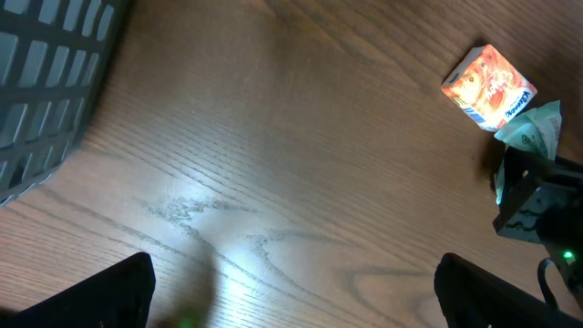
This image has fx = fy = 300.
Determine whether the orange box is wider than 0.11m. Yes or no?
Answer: no
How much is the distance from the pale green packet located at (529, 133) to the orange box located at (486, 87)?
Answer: ~0.064m
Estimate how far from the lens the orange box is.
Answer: ~0.279m
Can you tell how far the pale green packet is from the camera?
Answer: ~0.285m
